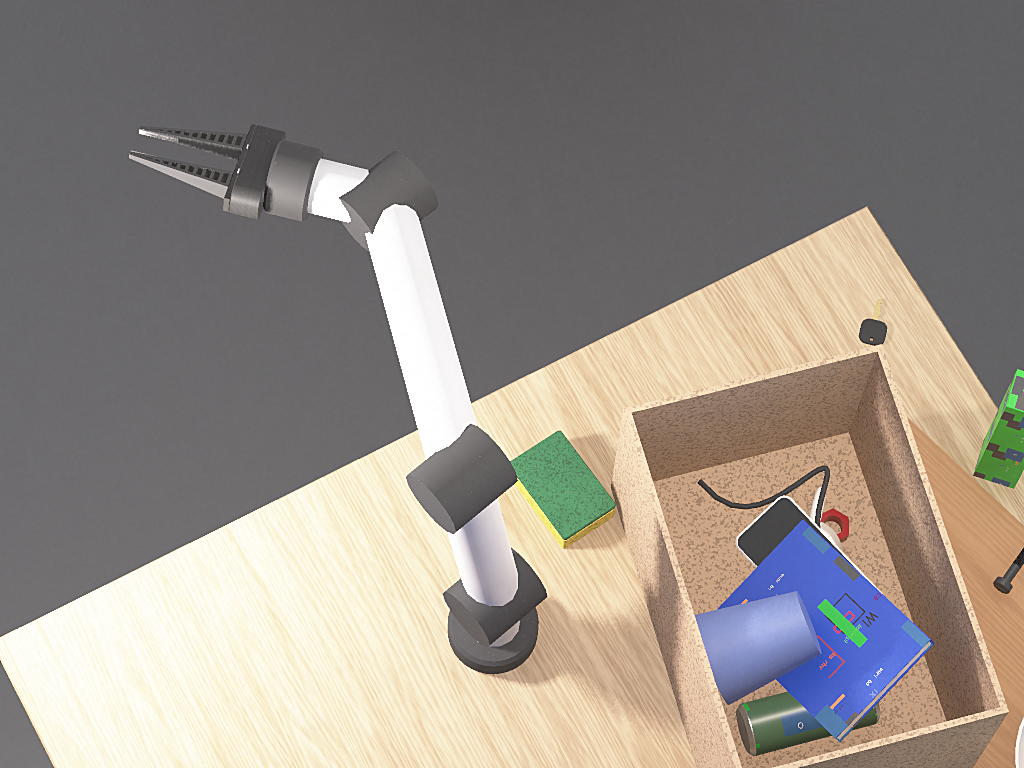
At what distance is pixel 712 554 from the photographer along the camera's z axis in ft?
10.136

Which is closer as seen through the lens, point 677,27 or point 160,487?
point 160,487

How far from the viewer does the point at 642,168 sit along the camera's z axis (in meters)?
4.215

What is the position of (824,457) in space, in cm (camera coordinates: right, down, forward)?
(32.1, 7.6, 313.2)

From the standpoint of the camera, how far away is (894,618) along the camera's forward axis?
2875 millimetres

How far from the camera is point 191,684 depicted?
302.8 centimetres

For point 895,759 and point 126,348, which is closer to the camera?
point 895,759

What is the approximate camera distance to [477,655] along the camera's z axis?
9.876ft

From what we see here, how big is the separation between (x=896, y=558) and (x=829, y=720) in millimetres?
266

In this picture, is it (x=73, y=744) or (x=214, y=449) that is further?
(x=214, y=449)

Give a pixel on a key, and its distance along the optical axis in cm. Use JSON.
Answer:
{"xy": [873, 328], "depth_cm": 318.7}

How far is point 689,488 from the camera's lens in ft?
10.221

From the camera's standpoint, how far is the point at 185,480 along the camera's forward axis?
13.210 feet

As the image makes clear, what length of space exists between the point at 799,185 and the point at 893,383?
131.1cm

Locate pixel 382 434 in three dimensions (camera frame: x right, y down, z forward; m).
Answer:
(-0.172, 0.067, 4.058)

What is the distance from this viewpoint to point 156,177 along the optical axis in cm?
419.1

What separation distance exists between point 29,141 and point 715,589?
60.12 inches

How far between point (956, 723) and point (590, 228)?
59.13 inches
